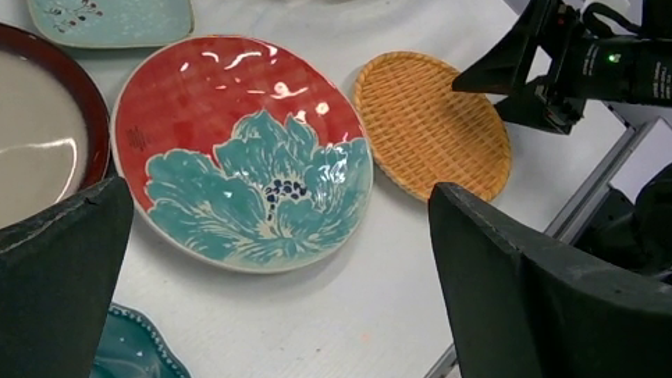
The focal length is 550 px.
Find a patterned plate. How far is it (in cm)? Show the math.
Location: (244, 160)
Edges: (121, 93), (362, 214)
Size in pixels = √((362 - 121)² + (214 - 93)²) = 270 px
Real size ≈ 21.3 cm
Distance from the camera = focal length × real size / size in pixels = 550 × 21.3 / 270 = 43.4 cm
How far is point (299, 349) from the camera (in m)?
0.392
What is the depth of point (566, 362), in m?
0.072
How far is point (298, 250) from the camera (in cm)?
40.9
